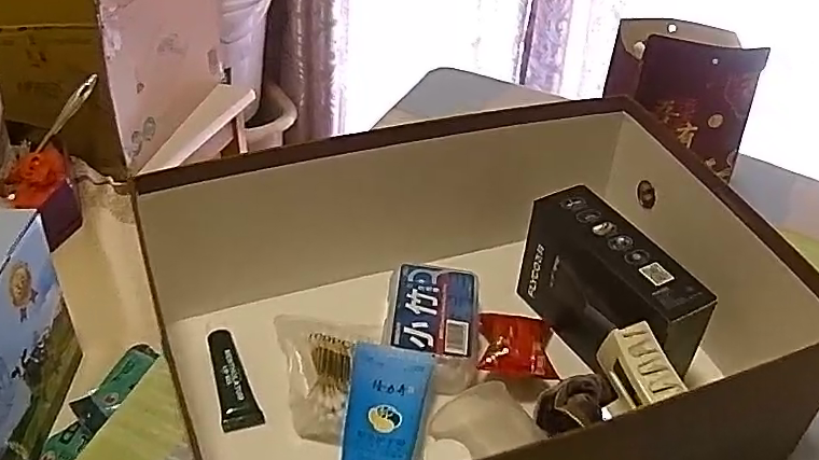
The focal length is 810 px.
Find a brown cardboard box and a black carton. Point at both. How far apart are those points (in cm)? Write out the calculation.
Brown cardboard box: pixel (309, 232), depth: about 51.4 cm
Black carton: pixel (597, 276), depth: about 47.1 cm
Gap across the image: about 17.9 cm
Depth gap = 51.4 - 47.1 = 4.3 cm
Straight-line distance = sqrt(gap across the image^2 + depth gap^2) = sqrt(17.9^2 + 4.3^2) = 18.4 cm
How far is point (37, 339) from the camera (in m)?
0.757
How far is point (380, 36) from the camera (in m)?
1.685
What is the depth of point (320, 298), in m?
0.543
